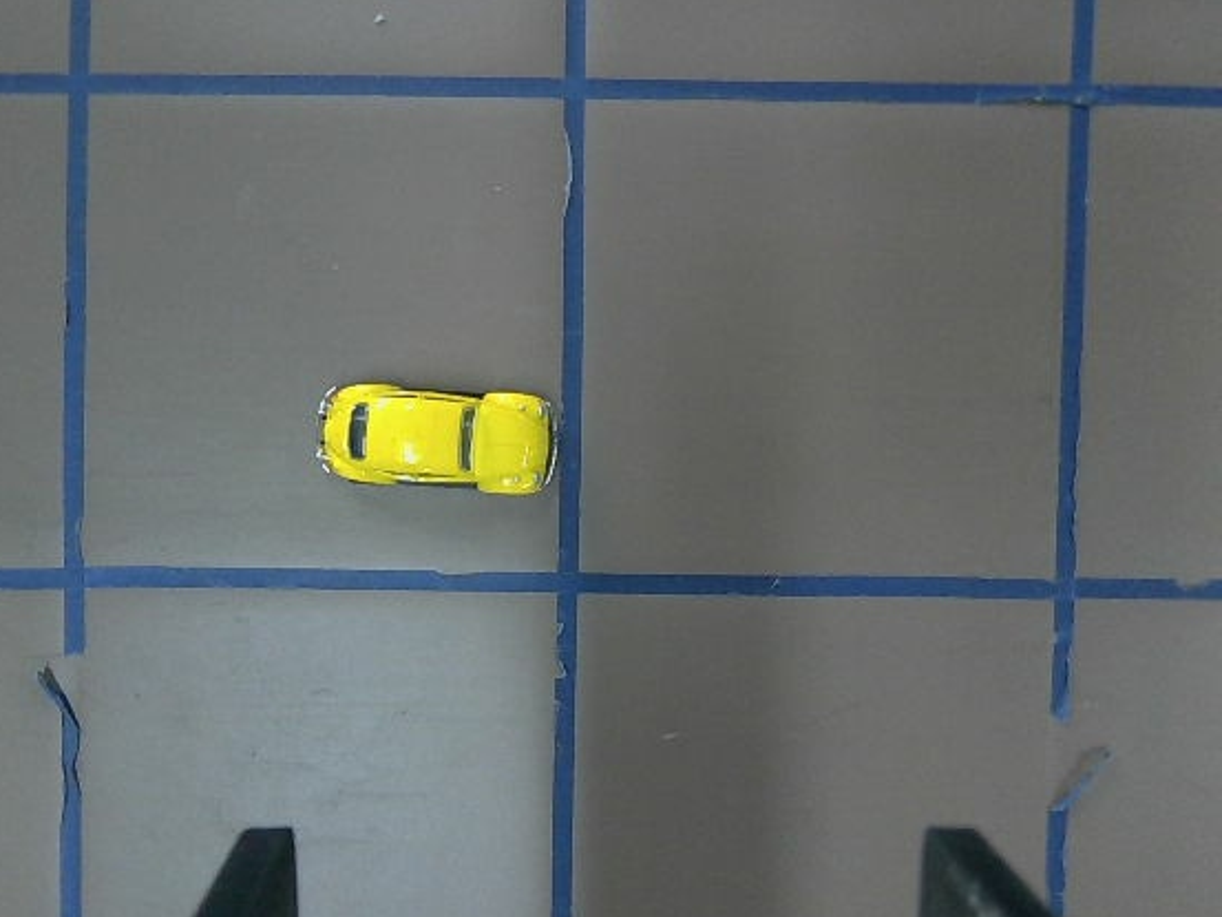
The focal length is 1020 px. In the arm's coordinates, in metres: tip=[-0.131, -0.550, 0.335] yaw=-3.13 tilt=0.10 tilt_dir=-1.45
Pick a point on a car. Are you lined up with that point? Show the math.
Car: at (385, 436)
Where the gripper would land: (555, 596)
Offset right in the picture ≈ -0.078 m
Offset up in the picture ≈ 0.077 m
Picture right, in the arm's axes = (cos(yaw), sin(yaw)) = (cos(-3.13), sin(-3.13)) = (-1.000, -0.012)
Picture up, in the arm's axes = (-sin(yaw), cos(yaw)) = (0.012, -1.000)
Move = offset right × picture right + offset up × picture up = -0.078 × (-1.000, -0.012) + 0.077 × (0.012, -1.000) = (0.079, -0.076) m
Target = tip + move = (-0.131, -0.550) + (0.079, -0.076) = (-0.052, -0.626) m
Length of the move = √(0.079² + (-0.076)²) = 0.110 m
Lined up (within 0.02 m)? 0.110 ≥ 0.02, so no
